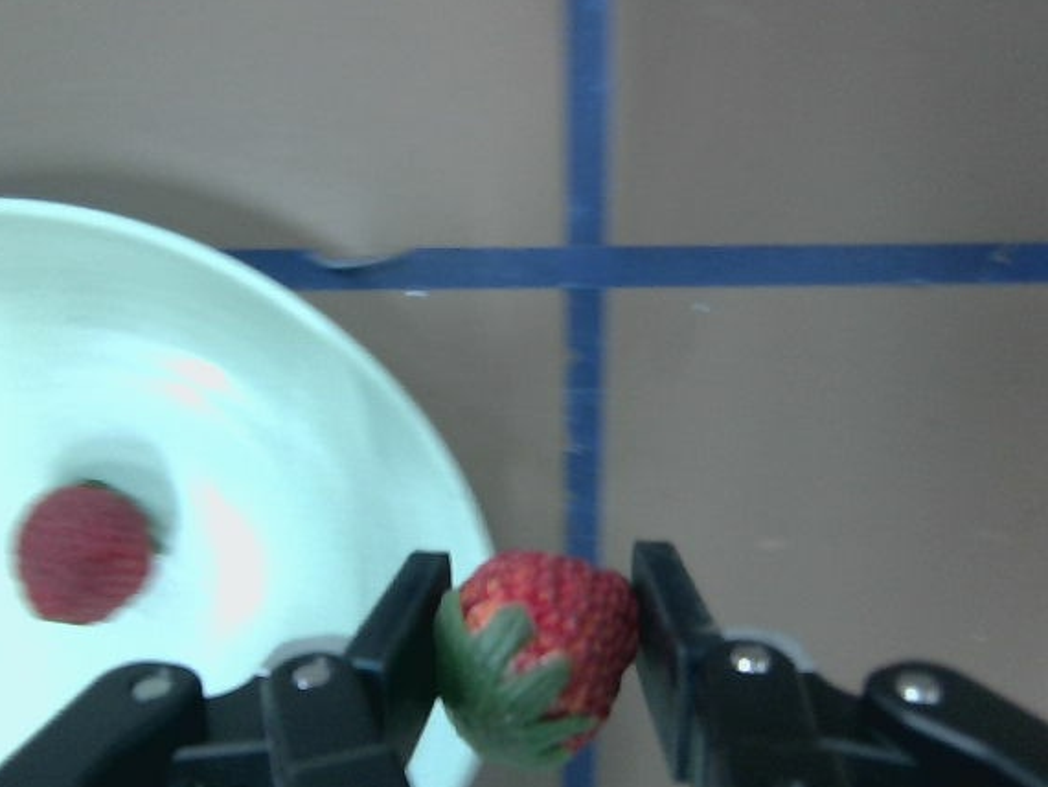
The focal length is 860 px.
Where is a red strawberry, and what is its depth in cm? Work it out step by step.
Location: (539, 631)
Edges: (536, 552), (536, 765)
Size in the image = 765 - 552 = 213 px
True size ≈ 3.2 cm
Distance from the camera = focal length × true size / size in the image = 860 × 3.2 / 213 = 12.9 cm
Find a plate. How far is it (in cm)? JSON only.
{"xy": [57, 342], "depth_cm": 19.3}
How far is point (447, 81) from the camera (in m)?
0.188
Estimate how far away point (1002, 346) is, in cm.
21.2
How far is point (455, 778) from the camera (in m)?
0.211
